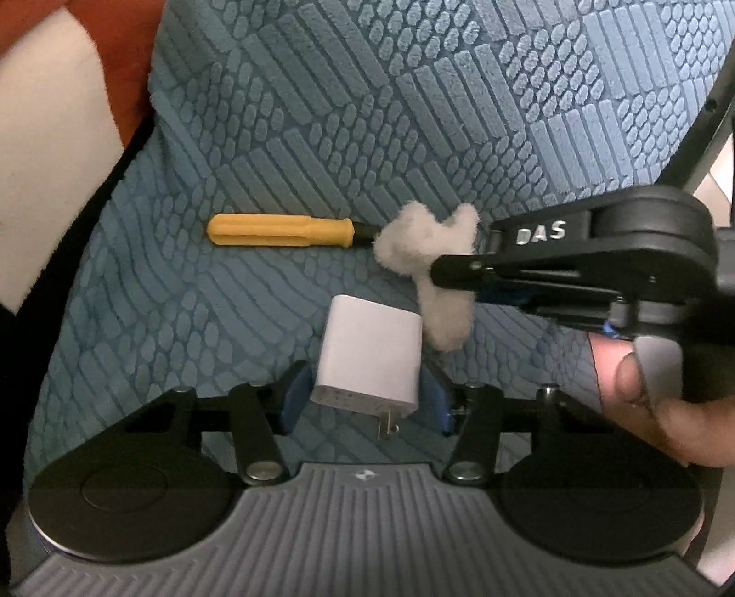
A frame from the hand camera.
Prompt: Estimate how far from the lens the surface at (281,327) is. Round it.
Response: around 19 cm

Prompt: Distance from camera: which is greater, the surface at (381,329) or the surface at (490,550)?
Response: the surface at (381,329)

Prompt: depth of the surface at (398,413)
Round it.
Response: around 16 cm

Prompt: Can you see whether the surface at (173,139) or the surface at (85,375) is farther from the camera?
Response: the surface at (173,139)

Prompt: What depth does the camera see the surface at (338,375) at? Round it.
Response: around 15 cm

